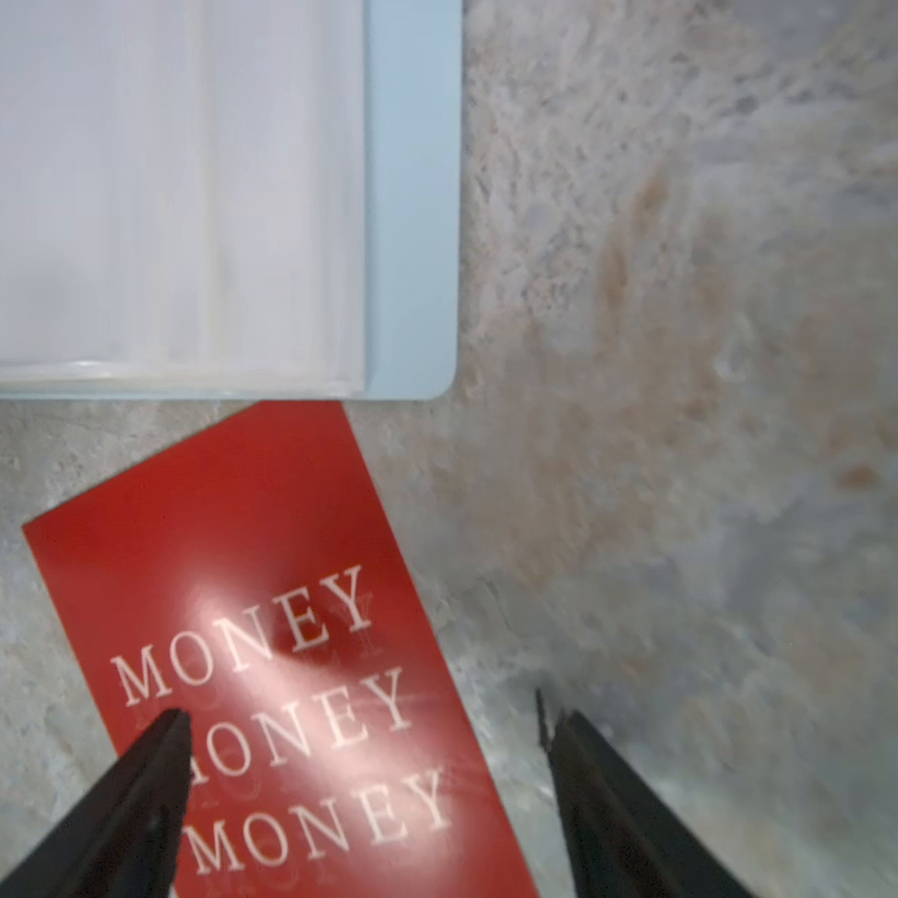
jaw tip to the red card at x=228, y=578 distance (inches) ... 2.0
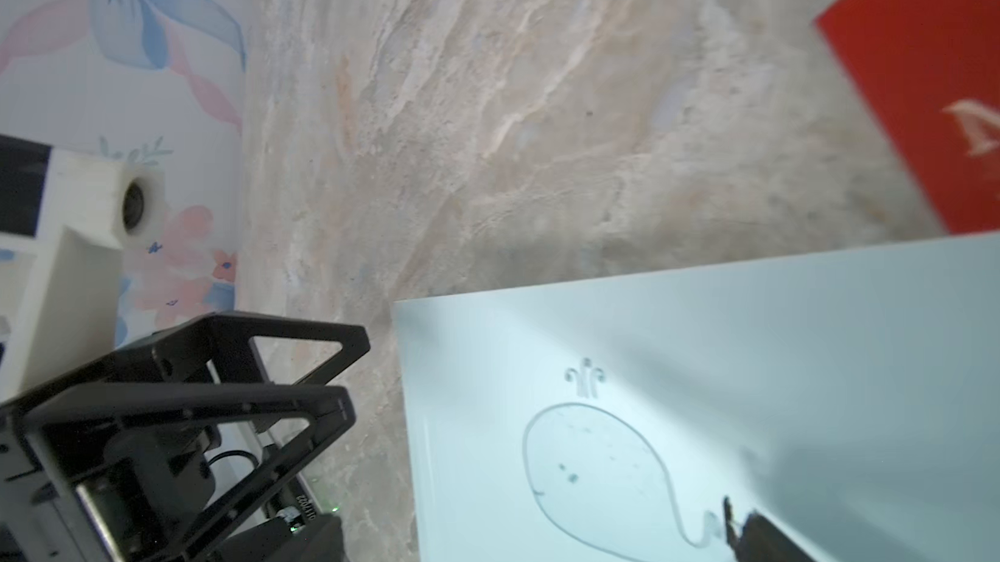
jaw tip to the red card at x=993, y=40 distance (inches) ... 5.7
